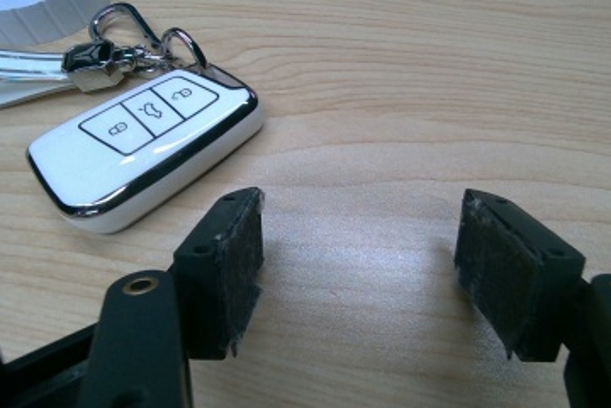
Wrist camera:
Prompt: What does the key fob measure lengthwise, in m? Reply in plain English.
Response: The true length of the key fob, not its pixel size, is 0.064 meters.

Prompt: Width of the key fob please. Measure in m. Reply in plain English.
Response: The key fob is approximately 0.036 meters in width.

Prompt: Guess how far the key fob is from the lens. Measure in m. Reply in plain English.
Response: The key fob is at a depth of 0.107 meters.

